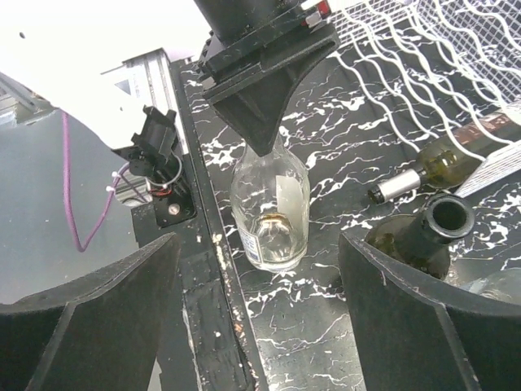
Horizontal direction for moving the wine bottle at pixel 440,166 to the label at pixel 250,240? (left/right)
Left
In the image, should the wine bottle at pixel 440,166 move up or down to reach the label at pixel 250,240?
Down
